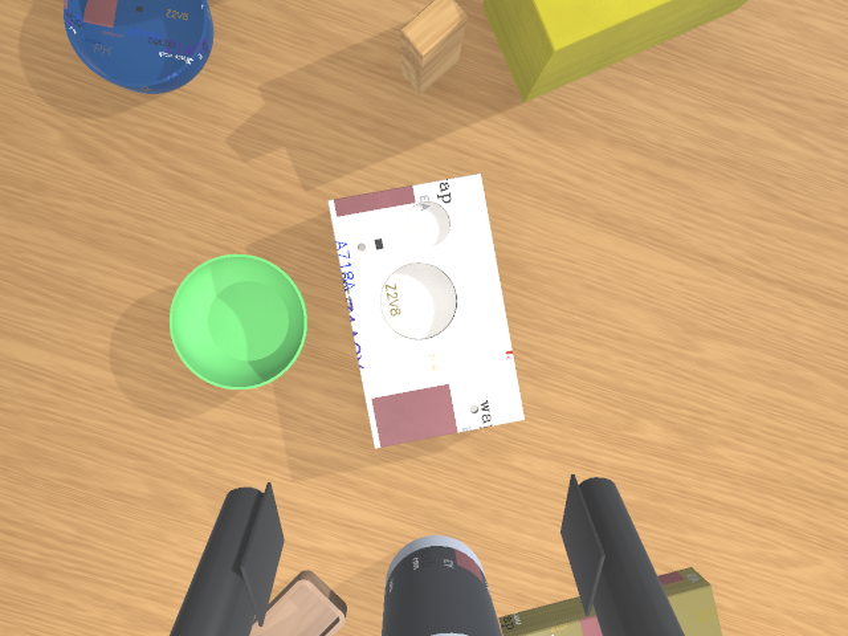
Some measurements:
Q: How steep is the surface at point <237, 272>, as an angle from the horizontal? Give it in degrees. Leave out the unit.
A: 40
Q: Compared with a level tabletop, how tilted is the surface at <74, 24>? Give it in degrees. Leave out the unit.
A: 82
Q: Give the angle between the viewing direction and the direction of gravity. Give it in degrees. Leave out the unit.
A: 3
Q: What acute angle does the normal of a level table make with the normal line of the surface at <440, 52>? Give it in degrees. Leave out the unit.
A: 90
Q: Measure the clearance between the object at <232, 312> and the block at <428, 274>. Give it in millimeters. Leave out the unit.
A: 27
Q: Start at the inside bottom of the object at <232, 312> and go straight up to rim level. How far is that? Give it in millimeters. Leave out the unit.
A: 19
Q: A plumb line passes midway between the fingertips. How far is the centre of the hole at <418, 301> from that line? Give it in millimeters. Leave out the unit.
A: 55
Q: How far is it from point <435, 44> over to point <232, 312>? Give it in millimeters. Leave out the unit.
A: 207
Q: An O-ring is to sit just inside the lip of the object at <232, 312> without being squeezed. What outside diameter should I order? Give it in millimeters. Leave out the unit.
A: 82
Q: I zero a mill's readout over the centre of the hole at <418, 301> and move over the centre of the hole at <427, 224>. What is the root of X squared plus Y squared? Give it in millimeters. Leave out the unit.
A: 48
